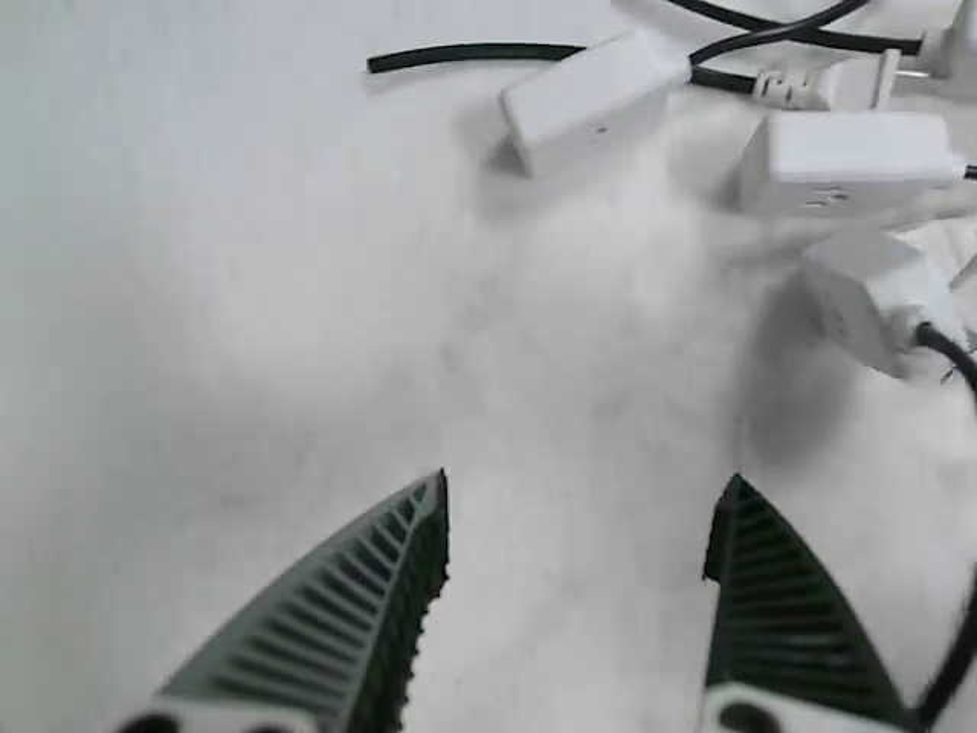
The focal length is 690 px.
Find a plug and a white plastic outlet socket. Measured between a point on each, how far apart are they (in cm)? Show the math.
Plug: at (605, 95), depth ~ 19.1 cm
White plastic outlet socket: at (866, 278), depth ~ 15.3 cm
Offset in the image plane ~ 7.4 cm
Depth offset = 19.1 - 15.3 = 3.8 cm
Straight-line distance = sqrt(offset in the image plane**2 + depth offset**2) = sqrt(7.4**2 + 3.8**2) = 8.3 cm
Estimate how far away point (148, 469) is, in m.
0.22
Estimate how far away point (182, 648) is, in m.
0.22
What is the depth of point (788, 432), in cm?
19.3
